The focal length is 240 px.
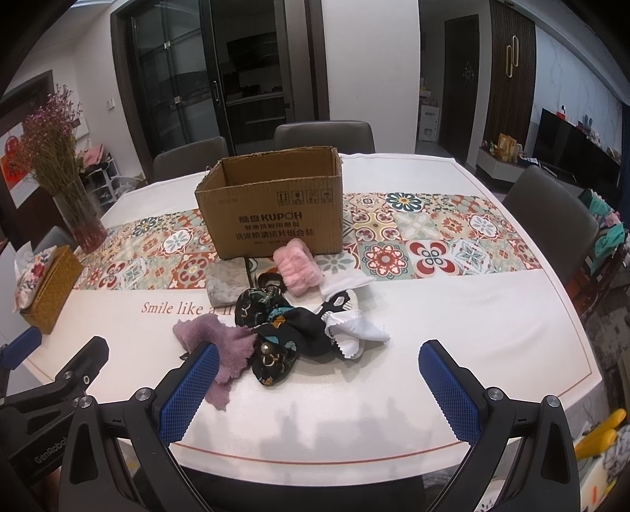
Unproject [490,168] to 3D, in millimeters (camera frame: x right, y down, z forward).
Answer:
(1792, -1075, 1907)

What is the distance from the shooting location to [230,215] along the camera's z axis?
1.216ft

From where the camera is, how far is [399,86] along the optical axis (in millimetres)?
1159

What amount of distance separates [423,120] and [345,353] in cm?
391.7

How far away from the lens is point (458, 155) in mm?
2613

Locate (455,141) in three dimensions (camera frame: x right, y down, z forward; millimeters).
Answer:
(1886, -1798, 2611)

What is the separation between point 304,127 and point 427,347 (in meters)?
0.905

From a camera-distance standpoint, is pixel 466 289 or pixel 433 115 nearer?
pixel 466 289

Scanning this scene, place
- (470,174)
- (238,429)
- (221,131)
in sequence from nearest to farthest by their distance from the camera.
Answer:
(238,429), (470,174), (221,131)

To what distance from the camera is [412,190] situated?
1.945ft

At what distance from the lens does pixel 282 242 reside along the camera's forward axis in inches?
16.36

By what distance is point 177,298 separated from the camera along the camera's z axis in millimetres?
394

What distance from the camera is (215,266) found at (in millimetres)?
405

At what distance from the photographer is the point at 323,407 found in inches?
10.30

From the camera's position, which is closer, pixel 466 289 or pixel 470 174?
pixel 466 289

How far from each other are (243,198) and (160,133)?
1.935 metres

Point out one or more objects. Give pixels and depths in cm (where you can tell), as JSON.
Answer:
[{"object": "white cloth", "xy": [356, 333], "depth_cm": 26.4}, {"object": "open cardboard box", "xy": [276, 213], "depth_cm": 36.9}, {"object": "woven tissue box", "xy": [47, 288]}, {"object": "grey pouch", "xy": [226, 282], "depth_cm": 39.1}, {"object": "purple cloth", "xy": [225, 347], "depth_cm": 29.9}]

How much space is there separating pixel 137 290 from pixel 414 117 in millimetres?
1749
